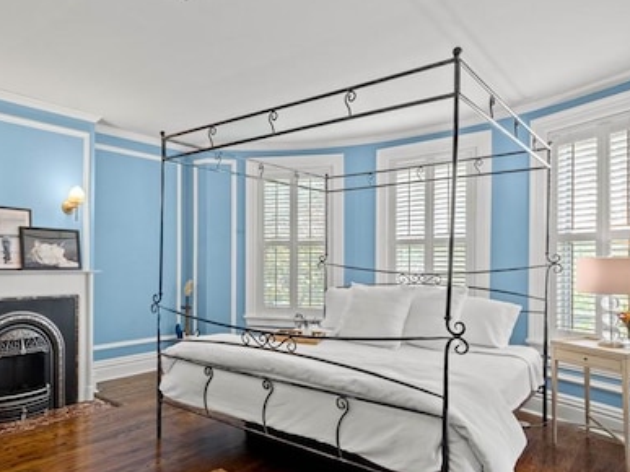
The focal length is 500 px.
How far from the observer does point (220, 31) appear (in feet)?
10.2

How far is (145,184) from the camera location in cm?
552

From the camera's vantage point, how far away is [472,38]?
3.35 m

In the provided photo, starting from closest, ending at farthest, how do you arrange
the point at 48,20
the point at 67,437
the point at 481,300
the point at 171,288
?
the point at 48,20 → the point at 67,437 → the point at 481,300 → the point at 171,288

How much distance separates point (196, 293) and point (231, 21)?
3.68 meters

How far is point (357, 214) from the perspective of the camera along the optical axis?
580 centimetres

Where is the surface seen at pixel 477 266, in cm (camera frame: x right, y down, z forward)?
(153, 30, 505)

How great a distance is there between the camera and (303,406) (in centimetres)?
279

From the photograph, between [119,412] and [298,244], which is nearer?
[119,412]

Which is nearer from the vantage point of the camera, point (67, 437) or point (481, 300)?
point (67, 437)

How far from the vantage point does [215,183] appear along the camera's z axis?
5991mm

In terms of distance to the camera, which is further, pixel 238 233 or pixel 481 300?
pixel 238 233

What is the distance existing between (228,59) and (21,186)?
2177 mm

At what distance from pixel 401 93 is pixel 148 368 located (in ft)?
12.8

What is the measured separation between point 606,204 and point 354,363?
8.13ft

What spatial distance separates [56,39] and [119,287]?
2.85m

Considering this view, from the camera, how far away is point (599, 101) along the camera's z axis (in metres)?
4.22

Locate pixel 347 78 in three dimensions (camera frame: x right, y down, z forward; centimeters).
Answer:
(23, -120, 400)

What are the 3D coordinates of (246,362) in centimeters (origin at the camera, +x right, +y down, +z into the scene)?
(-43, 78, 303)

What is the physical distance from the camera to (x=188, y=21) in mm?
2964

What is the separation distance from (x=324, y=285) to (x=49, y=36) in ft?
12.2

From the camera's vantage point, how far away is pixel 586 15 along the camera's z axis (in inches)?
123

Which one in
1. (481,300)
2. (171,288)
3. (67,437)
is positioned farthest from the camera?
(171,288)
